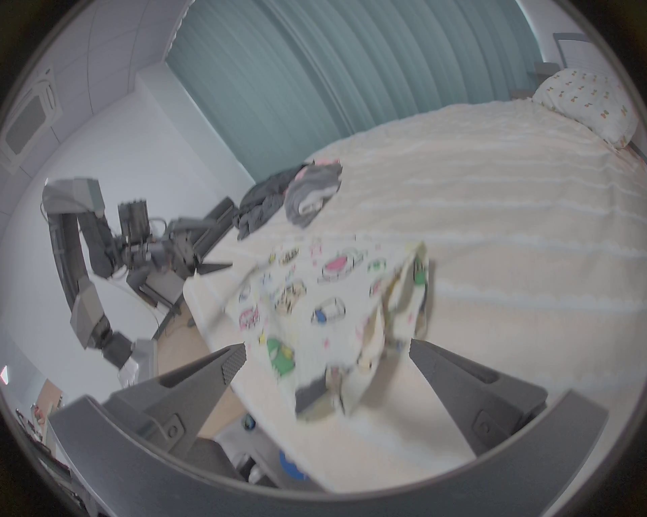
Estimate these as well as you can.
Operator: How far from the camera would you say the spot at [384, 165] is (centimetres)? No need to be exact. Number only.
Robot: 46
Operator: Could you estimate how far the spot at [233, 337] is from the camera (centimetres)? No need to be exact. Number only.
Robot: 28
Operator: Give the 3D distance separating the spot at [462, 348] and the spot at [169, 284]. [centimetres] No need to be exact. Number only.
Robot: 281
Operator: How far is the spot at [354, 200] from where the picture was taken (centimetres)? No need to be exact. Number only.
Robot: 39
Operator: please estimate depth for the spot at [294, 133]
[centimetres] No need to be exact. Number only.
Robot: 155
